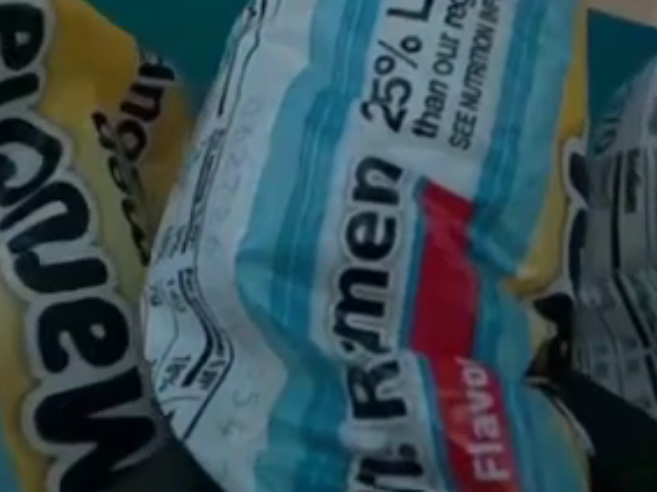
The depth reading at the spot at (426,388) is 0.072 m.
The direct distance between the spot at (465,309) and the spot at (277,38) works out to 0.037 m.
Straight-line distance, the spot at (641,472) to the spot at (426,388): 0.021 m.
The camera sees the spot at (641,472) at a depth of 0.066 m.
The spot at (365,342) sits 0.075 m from the camera.
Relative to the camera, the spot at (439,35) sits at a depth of 0.082 m.
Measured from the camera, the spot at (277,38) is 0.085 m away.
